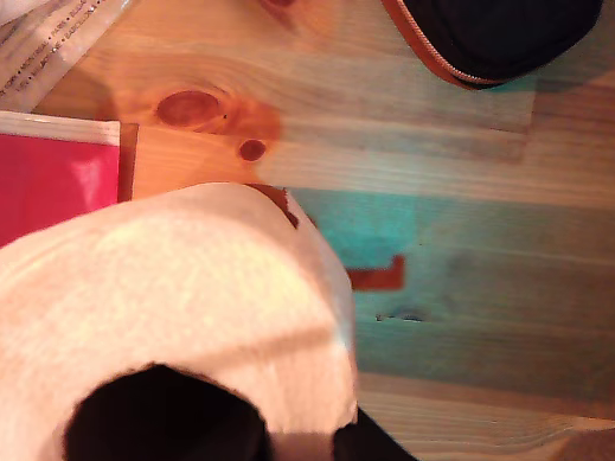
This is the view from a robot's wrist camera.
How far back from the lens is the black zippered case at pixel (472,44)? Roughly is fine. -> About 25 cm.
